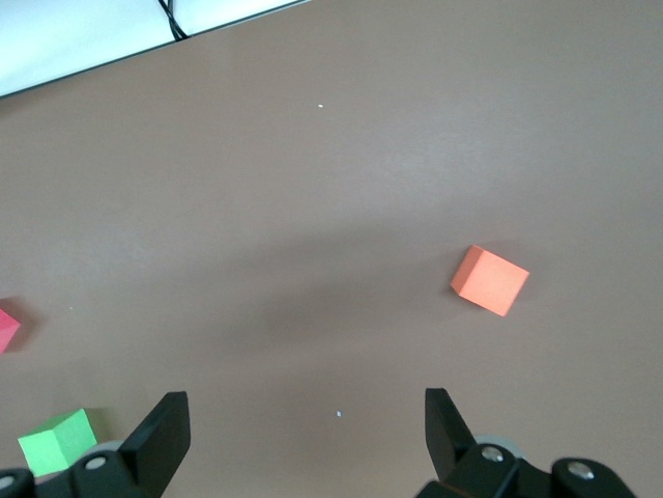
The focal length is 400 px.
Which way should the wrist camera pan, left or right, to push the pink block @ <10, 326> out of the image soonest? Right
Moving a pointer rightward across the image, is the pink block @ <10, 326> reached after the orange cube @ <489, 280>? No
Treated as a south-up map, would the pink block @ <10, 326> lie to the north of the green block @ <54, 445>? No
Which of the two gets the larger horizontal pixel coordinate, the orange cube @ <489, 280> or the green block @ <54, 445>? The orange cube
